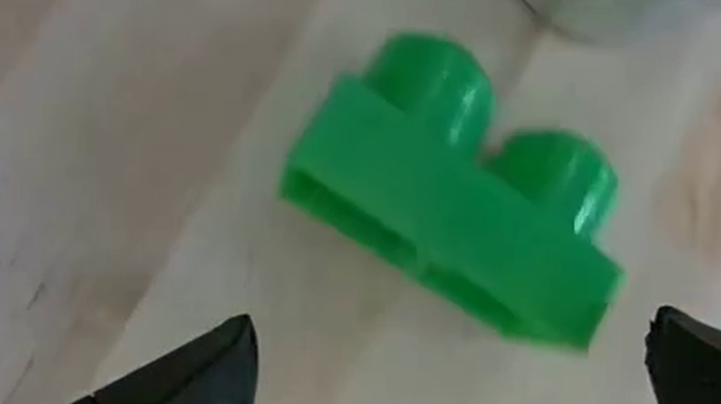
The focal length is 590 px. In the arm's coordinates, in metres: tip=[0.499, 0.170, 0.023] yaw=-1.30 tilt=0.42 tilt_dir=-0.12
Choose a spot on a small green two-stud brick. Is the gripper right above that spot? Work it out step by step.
Small green two-stud brick: pixel (453, 214)
Spot straight below the gripper: (436, 331)
Gap right in the picture ≈ -0.003 m
Gap up in the picture ≈ 0.025 m
Picture right, in the arm's axes = (cos(yaw), sin(yaw)) = (cos(-1.30), sin(-1.30)) = (0.267, -0.964)
Picture up, in the arm's axes = (-sin(yaw), cos(yaw)) = (0.964, 0.267)
Move = gap right · picture right + gap up · picture up = -0.003 · (0.267, -0.964) + 0.025 · (0.964, 0.267) = (0.023, 0.010) m
New position = tip + move = (0.499, 0.170) + (0.023, 0.010) = (0.522, 0.180) m
Length of the move = √(0.023² + 0.010²) = 0.025 m
Lined up (within 0.02 m)? 0.025 ≥ 0.02, so no
